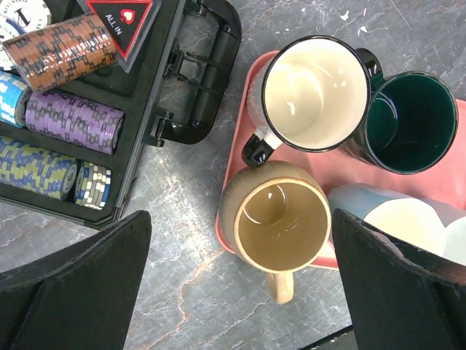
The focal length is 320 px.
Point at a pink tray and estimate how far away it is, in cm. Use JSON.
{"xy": [451, 182], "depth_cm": 38.0}
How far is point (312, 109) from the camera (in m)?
0.33
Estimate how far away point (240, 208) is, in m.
0.26
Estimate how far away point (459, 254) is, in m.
0.33
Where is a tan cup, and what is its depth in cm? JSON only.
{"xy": [274, 213], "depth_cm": 34.2}
